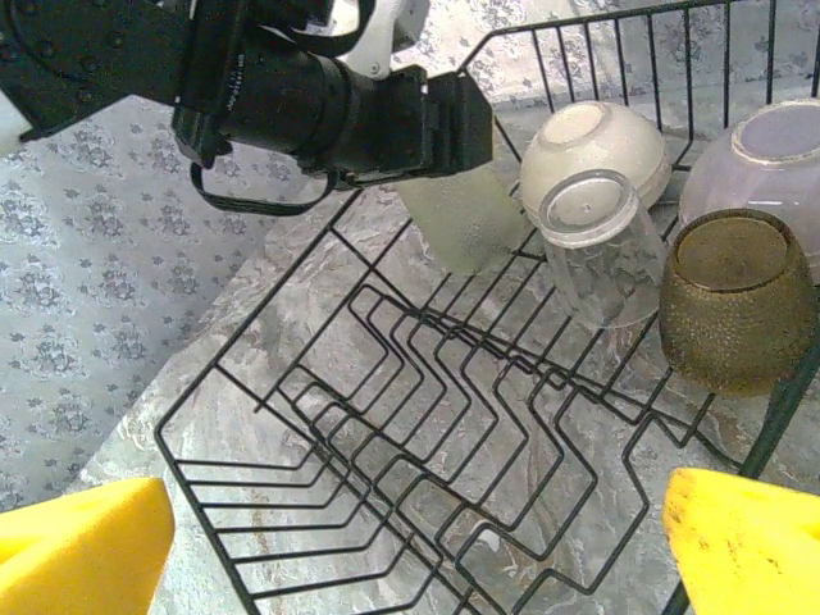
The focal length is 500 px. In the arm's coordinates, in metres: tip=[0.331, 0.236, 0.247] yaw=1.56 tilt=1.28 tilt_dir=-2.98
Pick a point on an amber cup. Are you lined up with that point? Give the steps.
Amber cup: pixel (737, 303)
Going straight down, the gripper lands: below the picture
Gap right in the picture ≈ 0.093 m
Gap up in the picture ≈ 0.113 m
Picture right, in the arm's axes = (cos(yaw), sin(yaw)) = (cos(1.56), sin(1.56)) = (0.011, 1.000)
Picture up, in the arm's axes = (-sin(yaw), cos(yaw)) = (-1.000, 0.011)
Move = gap right * picture right + gap up * picture up = 0.093 * (0.011, 1.000) + 0.113 * (-1.000, 0.011) = (-0.112, 0.094) m
Goal = tip + move = (0.331, 0.236) + (-0.112, 0.094) = (0.219, 0.330) m
Distance to move = sqrt((-0.112)^2 + 0.094^2) = 0.146 m
Lined up (within 0.02 m)? 0.146 >= 0.02, so no
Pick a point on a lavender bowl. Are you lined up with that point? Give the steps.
Lavender bowl: pixel (762, 167)
Going straight down, the gripper lands: below the picture
Gap right in the picture ≈ 0.141 m
Gap up in the picture ≈ 0.194 m
Picture right, in the arm's axes = (cos(yaw), sin(yaw)) = (cos(1.56), sin(1.56)) = (0.011, 1.000)
Picture up, in the arm's axes = (-sin(yaw), cos(yaw)) = (-1.000, 0.011)
Move = gap right * picture right + gap up * picture up = 0.141 * (0.011, 1.000) + 0.194 * (-1.000, 0.011) = (-0.192, 0.143) m
Goal = tip + move = (0.331, 0.236) + (-0.192, 0.143) = (0.139, 0.379) m
Distance to move = sqrt((-0.192)^2 + 0.143^2) = 0.239 m
Lined up (within 0.02 m)? 0.239 >= 0.02, so no
